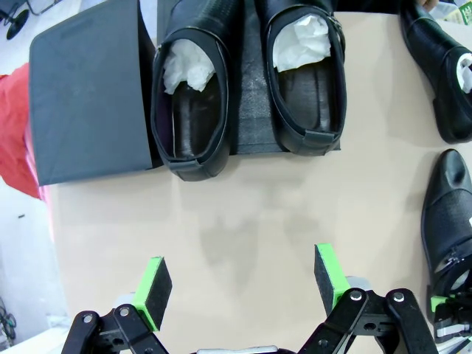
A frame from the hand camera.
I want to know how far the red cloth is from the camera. 706 millimeters
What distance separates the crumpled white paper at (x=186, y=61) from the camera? 238 millimeters
